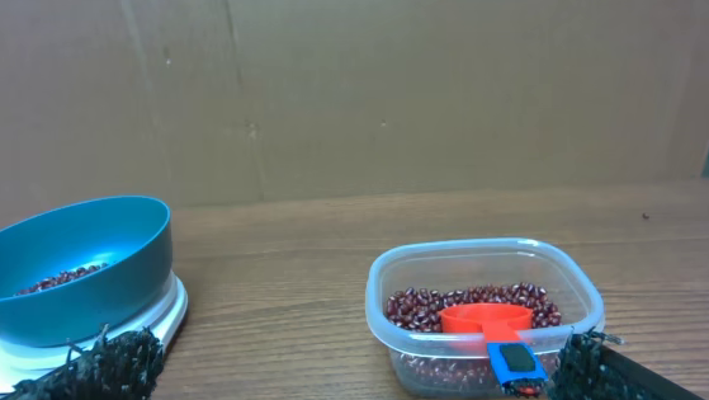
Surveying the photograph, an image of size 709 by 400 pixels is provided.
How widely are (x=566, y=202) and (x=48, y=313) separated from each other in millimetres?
578

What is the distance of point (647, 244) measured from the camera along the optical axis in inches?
17.71

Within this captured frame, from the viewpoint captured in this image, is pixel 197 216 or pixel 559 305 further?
pixel 197 216

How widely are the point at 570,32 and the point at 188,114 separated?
0.531m

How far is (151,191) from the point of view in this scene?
2.168 feet

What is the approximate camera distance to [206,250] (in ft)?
1.733

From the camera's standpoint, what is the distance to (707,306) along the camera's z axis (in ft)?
1.158

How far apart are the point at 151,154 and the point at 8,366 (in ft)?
1.199

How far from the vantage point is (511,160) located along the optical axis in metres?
0.599

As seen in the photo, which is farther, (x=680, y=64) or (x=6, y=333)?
(x=680, y=64)

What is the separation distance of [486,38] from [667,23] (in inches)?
8.88

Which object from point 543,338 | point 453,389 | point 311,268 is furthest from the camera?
point 311,268

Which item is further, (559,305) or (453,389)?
(559,305)

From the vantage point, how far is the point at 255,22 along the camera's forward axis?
541 millimetres

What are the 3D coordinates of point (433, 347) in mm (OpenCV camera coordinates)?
(48, 91, 251)

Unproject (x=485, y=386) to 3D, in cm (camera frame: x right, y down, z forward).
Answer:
(8.9, 12.8, 27.8)

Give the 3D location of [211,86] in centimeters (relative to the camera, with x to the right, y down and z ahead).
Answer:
(-20.1, -15.8, 58.2)

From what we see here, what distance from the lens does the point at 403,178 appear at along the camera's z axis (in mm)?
622

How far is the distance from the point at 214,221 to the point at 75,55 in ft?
0.978

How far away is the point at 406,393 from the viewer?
30.4cm

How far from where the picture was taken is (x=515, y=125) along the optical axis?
577 millimetres

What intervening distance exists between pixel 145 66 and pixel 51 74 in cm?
14.1

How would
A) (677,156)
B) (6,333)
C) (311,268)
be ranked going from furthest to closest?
(677,156)
(311,268)
(6,333)
